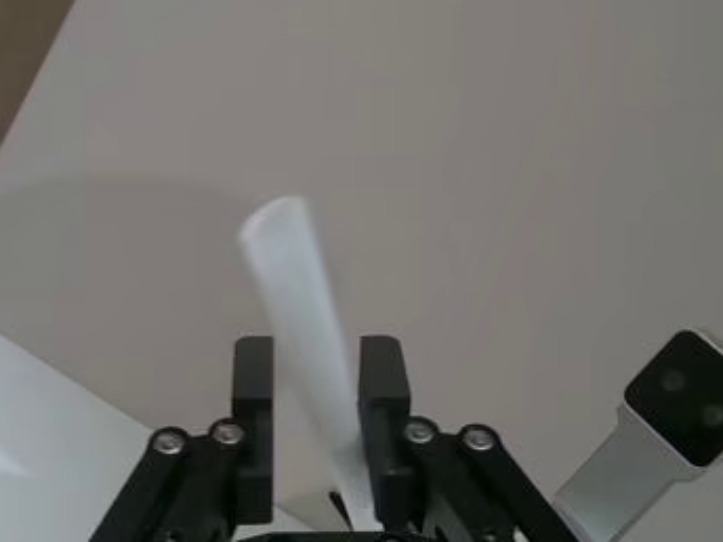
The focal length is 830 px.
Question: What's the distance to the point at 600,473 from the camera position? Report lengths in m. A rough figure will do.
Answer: 0.36 metres.

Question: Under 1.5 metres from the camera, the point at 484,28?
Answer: Yes.

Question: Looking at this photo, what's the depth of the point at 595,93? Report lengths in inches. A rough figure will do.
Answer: 26 inches.

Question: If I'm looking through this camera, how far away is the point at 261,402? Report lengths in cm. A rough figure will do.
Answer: 17 centimetres.

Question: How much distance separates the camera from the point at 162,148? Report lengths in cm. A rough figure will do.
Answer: 71 centimetres.

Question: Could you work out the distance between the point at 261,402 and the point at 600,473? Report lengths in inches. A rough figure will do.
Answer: 9 inches.

